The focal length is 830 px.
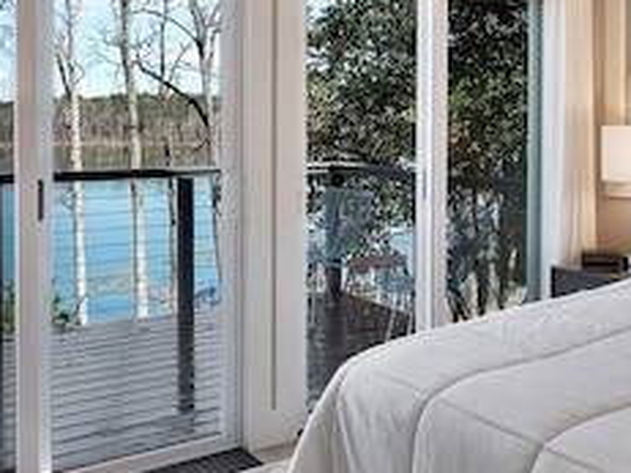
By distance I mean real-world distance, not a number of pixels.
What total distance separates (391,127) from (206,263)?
1105mm

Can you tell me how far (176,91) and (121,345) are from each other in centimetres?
103

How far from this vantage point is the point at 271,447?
11.6ft

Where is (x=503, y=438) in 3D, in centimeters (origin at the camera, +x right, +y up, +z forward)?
(38, -39, 166)

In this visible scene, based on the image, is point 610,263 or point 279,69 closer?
point 279,69

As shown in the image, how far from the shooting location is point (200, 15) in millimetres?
3290

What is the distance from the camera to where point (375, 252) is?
4.06m

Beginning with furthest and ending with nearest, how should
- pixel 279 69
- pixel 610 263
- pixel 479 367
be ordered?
pixel 610 263 > pixel 279 69 > pixel 479 367

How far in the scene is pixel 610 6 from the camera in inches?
162

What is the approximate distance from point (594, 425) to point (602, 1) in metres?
3.15

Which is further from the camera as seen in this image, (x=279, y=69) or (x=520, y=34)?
(x=520, y=34)

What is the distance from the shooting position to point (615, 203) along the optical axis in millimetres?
4213

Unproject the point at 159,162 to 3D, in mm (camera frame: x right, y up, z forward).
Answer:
(-588, 302, 3353)

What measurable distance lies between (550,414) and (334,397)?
640 mm

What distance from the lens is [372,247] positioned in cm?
405

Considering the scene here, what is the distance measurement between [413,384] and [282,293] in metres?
1.58

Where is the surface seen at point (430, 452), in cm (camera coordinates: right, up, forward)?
(25, -45, 182)

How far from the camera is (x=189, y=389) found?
3.64 metres

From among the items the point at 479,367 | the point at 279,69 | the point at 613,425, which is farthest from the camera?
the point at 279,69

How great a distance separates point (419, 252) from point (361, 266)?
11.2 inches

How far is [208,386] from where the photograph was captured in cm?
365

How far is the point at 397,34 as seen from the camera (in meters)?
3.88
